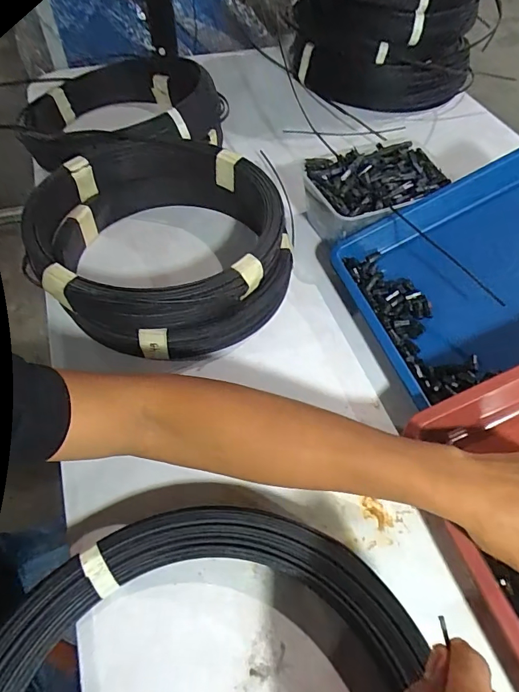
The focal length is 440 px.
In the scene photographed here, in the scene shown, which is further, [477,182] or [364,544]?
[477,182]

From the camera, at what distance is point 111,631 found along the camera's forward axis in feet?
1.015

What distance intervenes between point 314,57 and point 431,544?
741 mm

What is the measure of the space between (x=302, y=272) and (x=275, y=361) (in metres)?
0.140

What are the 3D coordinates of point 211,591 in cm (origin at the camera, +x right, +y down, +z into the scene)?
(-3.6, 18.5, 33.0)

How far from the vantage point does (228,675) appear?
30.1 cm

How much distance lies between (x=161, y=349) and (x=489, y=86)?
0.740 m

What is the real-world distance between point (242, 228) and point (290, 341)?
18.8 centimetres

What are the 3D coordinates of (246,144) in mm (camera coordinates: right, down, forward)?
(-20, -318, 691)

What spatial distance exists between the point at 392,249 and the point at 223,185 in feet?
0.717

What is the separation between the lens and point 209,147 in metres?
0.520

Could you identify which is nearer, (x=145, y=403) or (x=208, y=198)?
(x=145, y=403)

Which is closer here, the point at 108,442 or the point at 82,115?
the point at 108,442

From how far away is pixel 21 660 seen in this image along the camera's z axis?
0.275 meters

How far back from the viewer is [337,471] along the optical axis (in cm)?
31.1

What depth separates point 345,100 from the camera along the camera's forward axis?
764 millimetres

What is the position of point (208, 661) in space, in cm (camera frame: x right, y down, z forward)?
(-3.5, 21.9, 30.5)

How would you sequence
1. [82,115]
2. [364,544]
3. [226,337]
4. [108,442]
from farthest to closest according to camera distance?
[82,115] → [226,337] → [364,544] → [108,442]

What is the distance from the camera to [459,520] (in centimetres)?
29.8

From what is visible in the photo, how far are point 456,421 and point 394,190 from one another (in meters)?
0.278

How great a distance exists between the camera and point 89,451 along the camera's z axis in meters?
0.297

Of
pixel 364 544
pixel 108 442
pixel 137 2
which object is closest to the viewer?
pixel 108 442

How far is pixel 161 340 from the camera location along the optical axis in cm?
41.6
